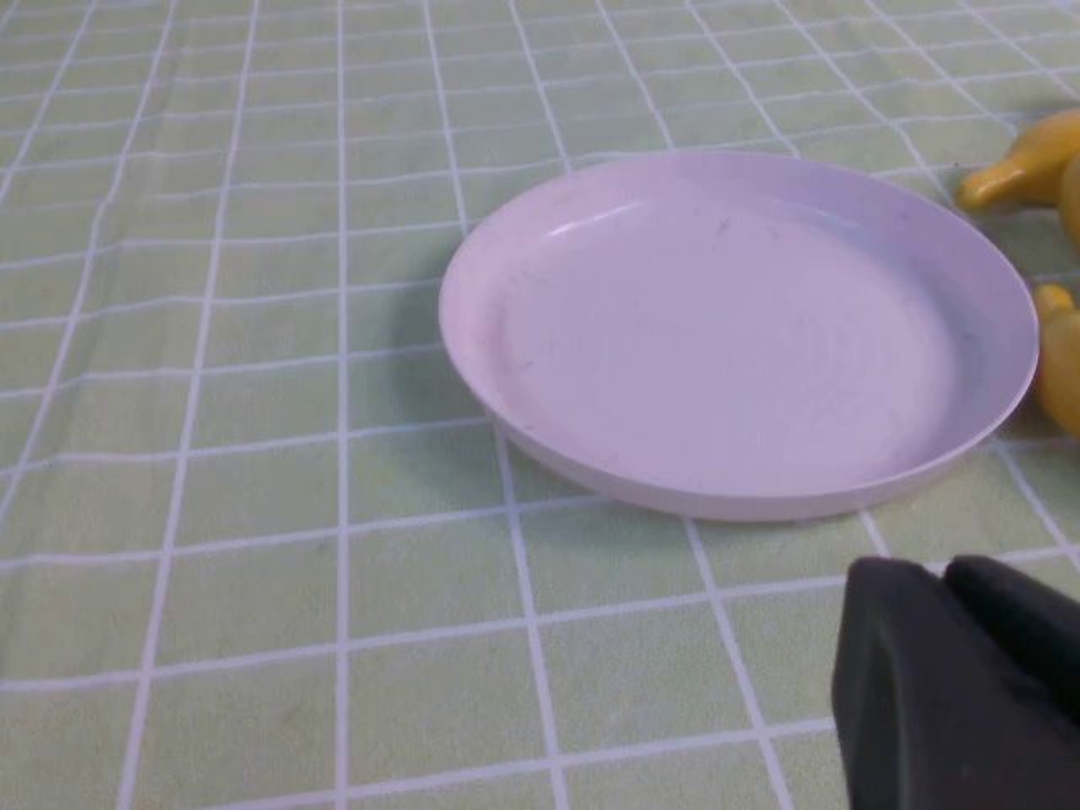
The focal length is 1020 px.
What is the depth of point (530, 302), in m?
0.35
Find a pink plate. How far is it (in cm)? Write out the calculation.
Position in the image: (743, 329)
Endpoints: (440, 306), (1034, 366)
Span in pixels = √((1034 − 440)² + (366 − 306)²) = 597 px
Actual span ≈ 17.7 cm
Depth = focal length × actual span / span in pixels = 1020 × 17.7 / 597 = 30.2 cm
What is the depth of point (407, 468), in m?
0.30
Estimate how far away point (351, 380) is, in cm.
33.1
